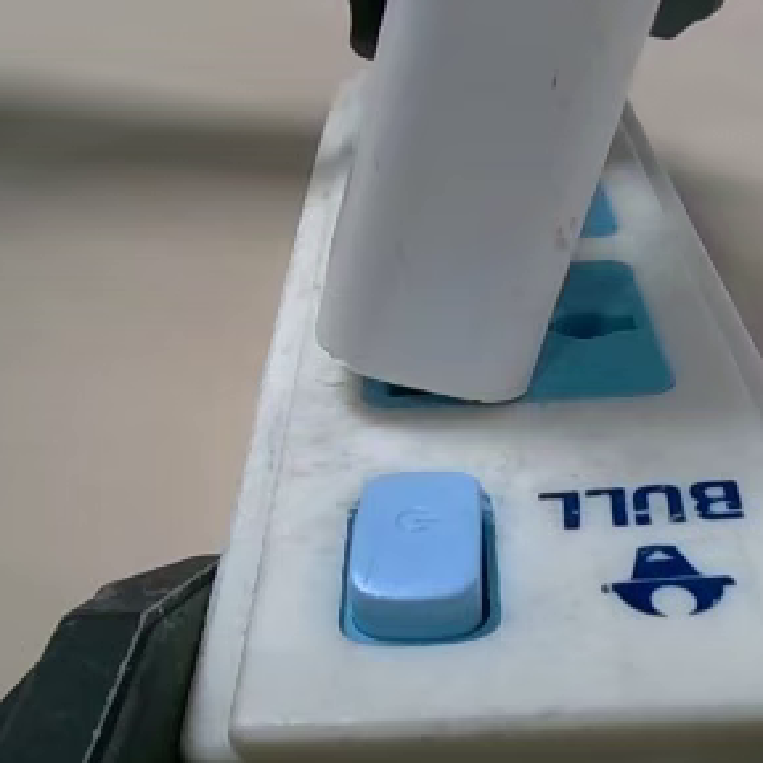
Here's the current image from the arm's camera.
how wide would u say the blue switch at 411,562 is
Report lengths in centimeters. I'd estimate 1.1 cm.
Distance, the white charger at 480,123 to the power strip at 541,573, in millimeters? Just about 39 mm.
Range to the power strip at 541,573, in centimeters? Estimated at 8.5 cm.
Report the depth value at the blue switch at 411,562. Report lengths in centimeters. The camera is 8.1 cm from the blue switch at 411,562.
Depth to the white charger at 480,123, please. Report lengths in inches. The white charger at 480,123 sits about 3.5 in away.
